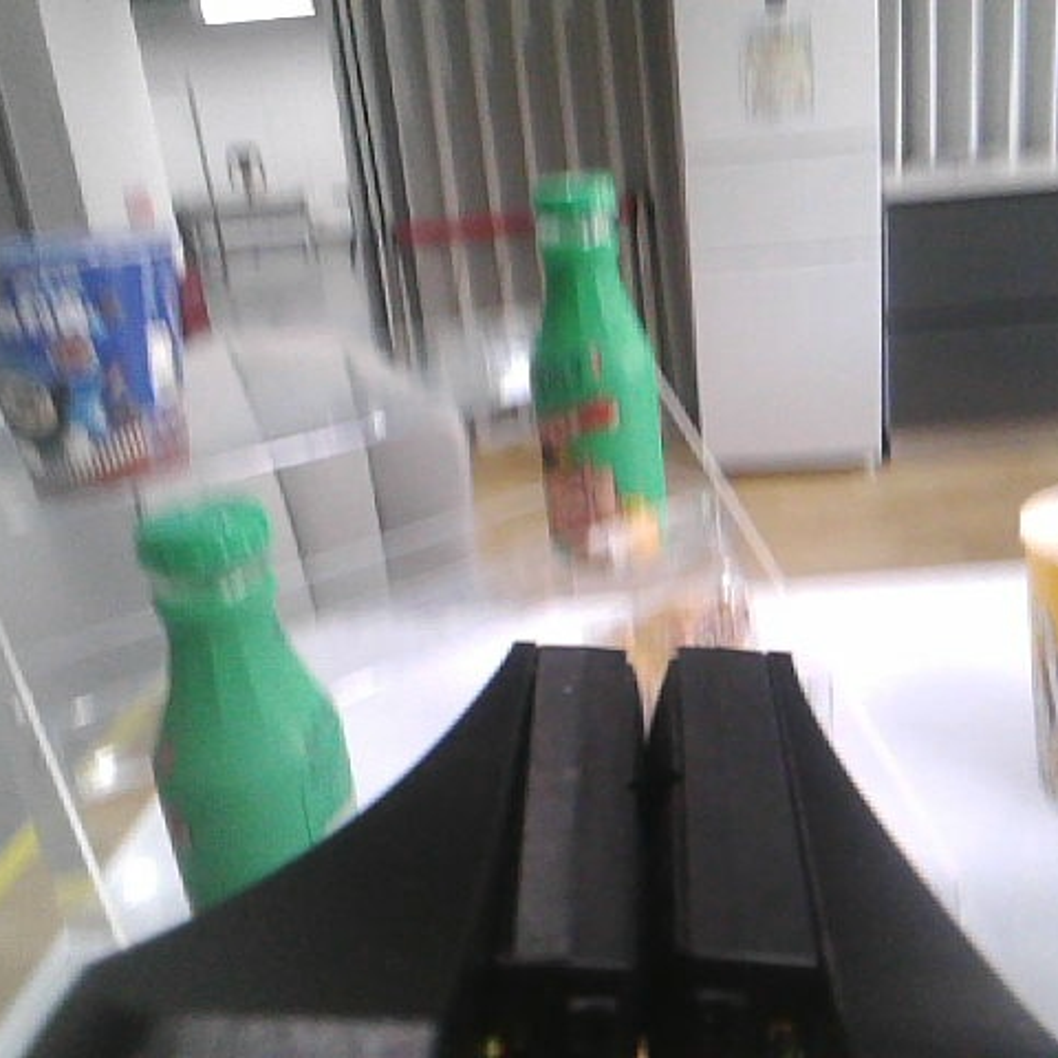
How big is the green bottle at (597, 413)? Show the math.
Real span ~ 18.9 cm
Opposite edges: (581, 171), (607, 556)
Apparent span = sqrt((607 - 581)**2 + (556 - 171)**2) = 386 px
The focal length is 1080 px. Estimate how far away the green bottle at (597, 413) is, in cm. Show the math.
Distance = focal length * real span / apparent span = 1080 * 18.9 / 386 = 52.9 cm
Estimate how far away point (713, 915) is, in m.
0.074
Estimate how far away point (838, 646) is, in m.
0.866
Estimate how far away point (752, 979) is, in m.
0.071
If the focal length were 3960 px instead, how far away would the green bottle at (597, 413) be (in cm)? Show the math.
Distance = focal length * real span / apparent span = 3960 * 18.9 / 386 = 193.9 cm
